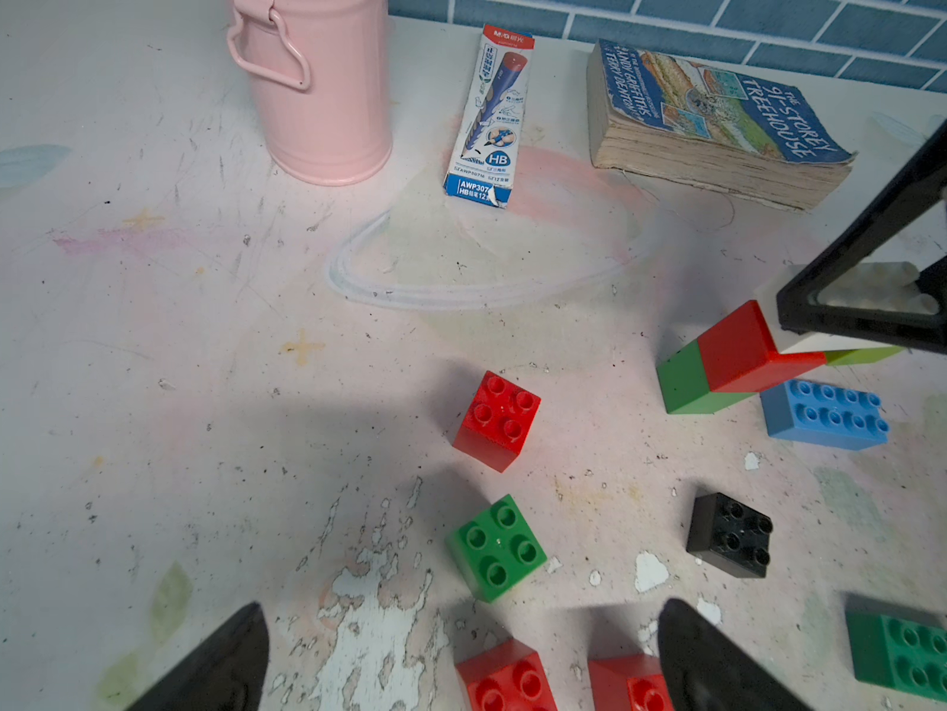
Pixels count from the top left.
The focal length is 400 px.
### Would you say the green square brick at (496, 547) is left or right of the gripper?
Right

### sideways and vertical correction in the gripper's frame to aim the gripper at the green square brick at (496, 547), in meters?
Right 0.015 m, down 0.053 m

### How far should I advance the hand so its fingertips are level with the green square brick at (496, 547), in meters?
About 0.064 m

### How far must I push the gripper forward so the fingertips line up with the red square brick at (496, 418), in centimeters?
About 10.8 cm

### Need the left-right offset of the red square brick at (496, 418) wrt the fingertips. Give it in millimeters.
Right 17 mm

